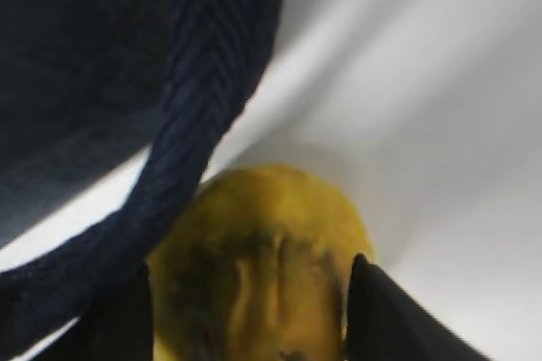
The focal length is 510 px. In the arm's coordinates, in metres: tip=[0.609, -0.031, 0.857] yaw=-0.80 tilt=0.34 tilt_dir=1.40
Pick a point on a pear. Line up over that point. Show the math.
Pear: pixel (252, 294)
Spot straight below the gripper: (248, 298)
Error right in the picture ≈ 0.003 m
Error up in the picture ≈ 0.004 m
Picture right, in the arm's axes = (cos(yaw), sin(yaw)) = (cos(-0.80), sin(-0.80)) = (0.697, -0.717)
Picture up, in the arm's axes = (-sin(yaw), cos(yaw)) = (0.717, 0.697)
Move = error right × picture right + error up × picture up = 0.003 × (0.697, -0.717) + 0.004 × (0.717, 0.697) = (0.005, 0.001) m
Goal = tip + move = (0.609, -0.031) + (0.005, 0.001) = (0.614, -0.030) m
Length of the move = √(0.005² + 0.001²) = 0.005 m
Already lined up (within 0.02 m)? 0.005 < 0.02, so yes
